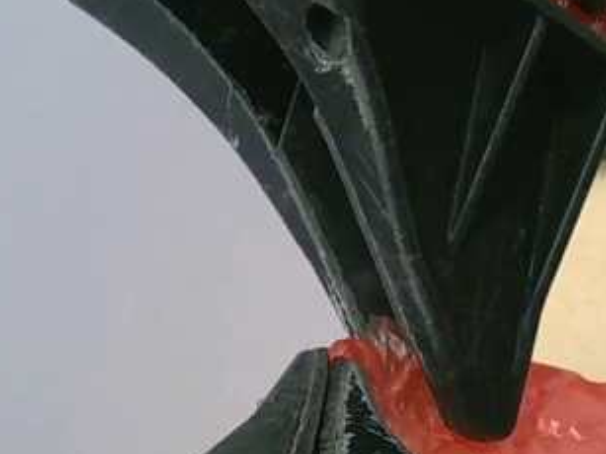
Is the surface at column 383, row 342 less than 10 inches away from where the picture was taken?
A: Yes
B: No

A: Yes

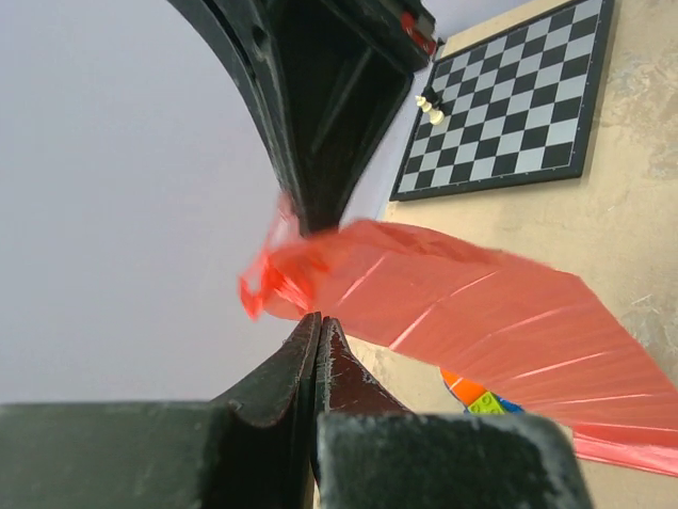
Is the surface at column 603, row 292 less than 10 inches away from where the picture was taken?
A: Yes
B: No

B: No

